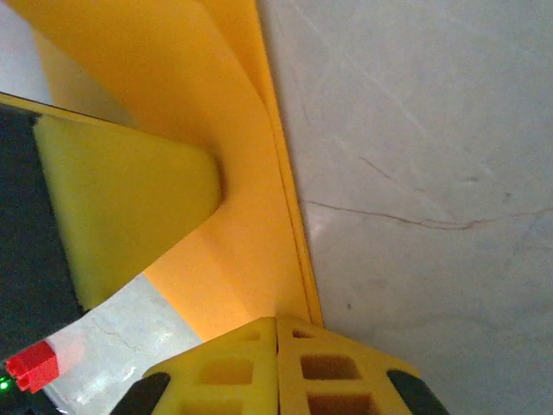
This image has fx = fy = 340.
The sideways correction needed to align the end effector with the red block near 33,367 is 17.5 cm left.
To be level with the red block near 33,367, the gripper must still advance 9.9 cm.
